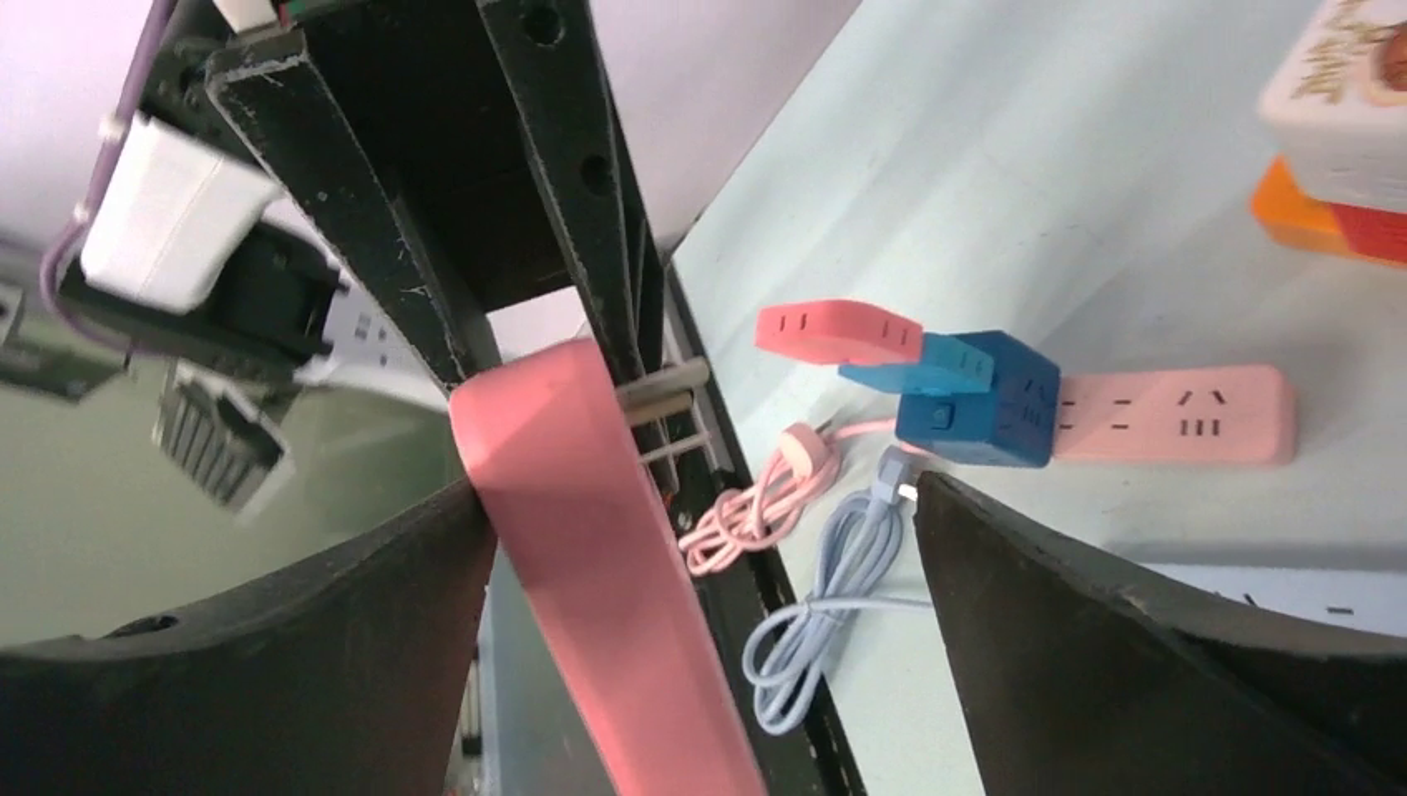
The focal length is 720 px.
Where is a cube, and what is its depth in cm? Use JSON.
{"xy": [989, 427], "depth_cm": 34.8}
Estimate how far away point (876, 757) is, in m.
0.45
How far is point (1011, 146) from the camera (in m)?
0.49
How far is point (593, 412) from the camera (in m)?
0.13
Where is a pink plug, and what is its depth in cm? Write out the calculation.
Pixel: (823, 332)
Endpoints: (757, 330), (921, 335)
Size in pixels = sqrt((921 - 757)**2 + (335 - 330)**2) = 164 px
Physical size ~ 7.0 cm
Depth = focal length * physical size / size in pixels = 720 * 7.0 / 164 = 30.7 cm
